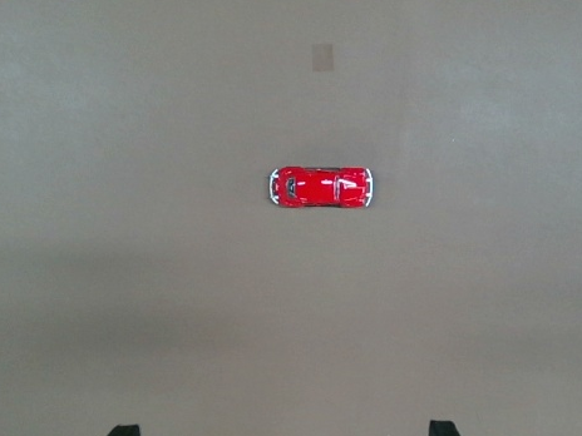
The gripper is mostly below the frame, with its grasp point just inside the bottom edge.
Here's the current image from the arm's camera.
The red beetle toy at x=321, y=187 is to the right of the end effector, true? yes
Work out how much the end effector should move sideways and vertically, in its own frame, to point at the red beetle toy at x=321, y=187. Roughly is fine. right 1 centimetre and up 10 centimetres
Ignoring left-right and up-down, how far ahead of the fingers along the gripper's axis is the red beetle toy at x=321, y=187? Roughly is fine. 38 centimetres
